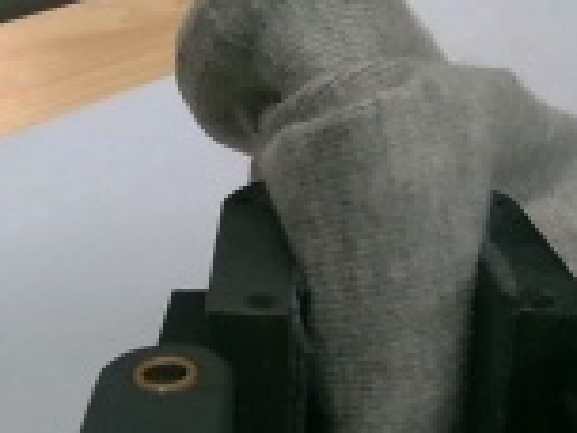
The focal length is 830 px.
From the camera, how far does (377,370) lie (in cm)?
8.6

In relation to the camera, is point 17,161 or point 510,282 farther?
point 17,161

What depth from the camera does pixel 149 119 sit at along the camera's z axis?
390 millimetres

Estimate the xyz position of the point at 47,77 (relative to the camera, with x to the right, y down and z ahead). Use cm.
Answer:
(-12.5, -7.2, 42.8)

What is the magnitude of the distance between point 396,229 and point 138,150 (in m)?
0.30

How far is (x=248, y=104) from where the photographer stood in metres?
0.10

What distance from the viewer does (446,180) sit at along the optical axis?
0.09 metres

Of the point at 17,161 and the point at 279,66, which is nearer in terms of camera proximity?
the point at 279,66

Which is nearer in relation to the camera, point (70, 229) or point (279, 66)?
point (279, 66)

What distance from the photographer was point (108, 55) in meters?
0.45

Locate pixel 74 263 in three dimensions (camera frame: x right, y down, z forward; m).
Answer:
(-0.085, 0.019, 0.325)

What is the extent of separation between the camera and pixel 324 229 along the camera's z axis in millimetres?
87

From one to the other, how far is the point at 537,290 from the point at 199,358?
0.03m

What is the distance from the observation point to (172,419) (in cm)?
6.7

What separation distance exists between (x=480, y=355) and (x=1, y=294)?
0.26 m

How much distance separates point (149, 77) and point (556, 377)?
38.8 cm

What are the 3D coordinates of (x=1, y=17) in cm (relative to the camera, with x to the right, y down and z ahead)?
(-55.2, -38.3, 158.6)

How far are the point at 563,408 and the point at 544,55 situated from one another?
17.27 inches

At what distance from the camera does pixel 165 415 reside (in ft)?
0.22

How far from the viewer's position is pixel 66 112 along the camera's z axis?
16.23 inches
